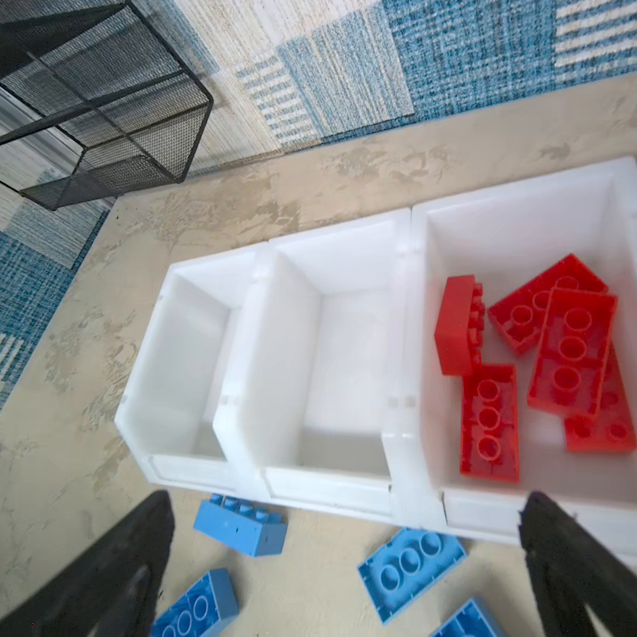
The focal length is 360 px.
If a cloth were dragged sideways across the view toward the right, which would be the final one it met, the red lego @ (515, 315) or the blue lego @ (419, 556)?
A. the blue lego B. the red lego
B.
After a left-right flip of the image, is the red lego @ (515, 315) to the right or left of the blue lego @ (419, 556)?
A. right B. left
B.
